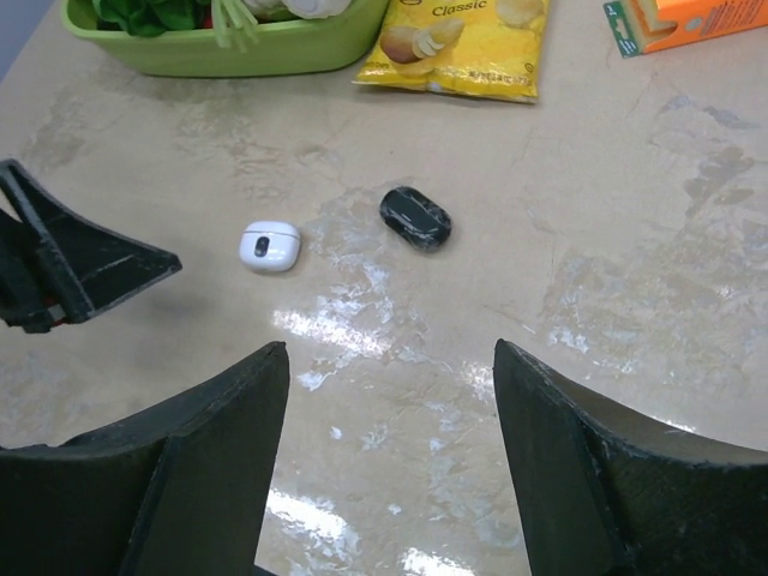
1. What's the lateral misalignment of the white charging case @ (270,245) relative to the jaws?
From here, 104 mm to the left.
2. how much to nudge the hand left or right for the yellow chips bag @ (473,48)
Should be 73 mm to the right.
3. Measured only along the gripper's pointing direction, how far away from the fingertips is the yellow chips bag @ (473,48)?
Around 358 mm forward.
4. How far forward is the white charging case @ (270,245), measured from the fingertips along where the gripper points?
Around 208 mm forward.
